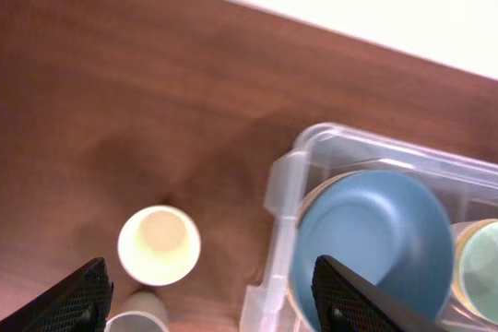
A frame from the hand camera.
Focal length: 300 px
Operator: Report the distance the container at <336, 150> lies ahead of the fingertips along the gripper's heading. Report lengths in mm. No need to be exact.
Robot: 220
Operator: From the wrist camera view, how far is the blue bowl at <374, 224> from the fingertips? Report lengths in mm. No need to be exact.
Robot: 348
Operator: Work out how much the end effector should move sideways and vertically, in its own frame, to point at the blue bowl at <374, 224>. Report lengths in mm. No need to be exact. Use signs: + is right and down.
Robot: 202, 159
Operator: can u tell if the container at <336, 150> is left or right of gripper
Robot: right
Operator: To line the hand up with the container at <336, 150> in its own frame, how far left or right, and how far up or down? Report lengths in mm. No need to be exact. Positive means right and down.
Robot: 128, 51
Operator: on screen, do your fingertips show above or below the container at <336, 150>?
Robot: below
